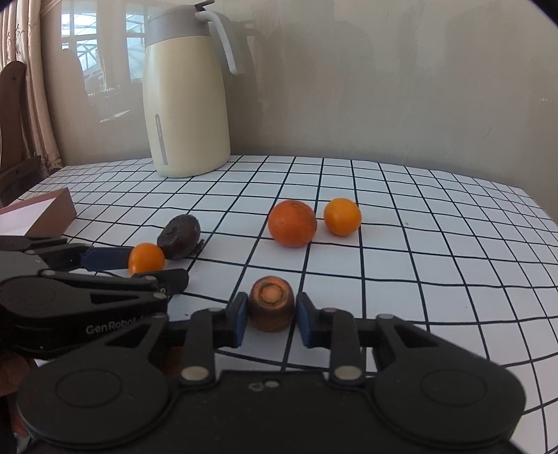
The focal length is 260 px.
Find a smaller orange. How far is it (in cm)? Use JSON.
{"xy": [342, 217], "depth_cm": 22.4}
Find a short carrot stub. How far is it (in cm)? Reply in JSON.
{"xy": [271, 304], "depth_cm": 13.3}
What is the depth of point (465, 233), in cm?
23.3
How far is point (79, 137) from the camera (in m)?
0.535
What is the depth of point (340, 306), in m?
0.174
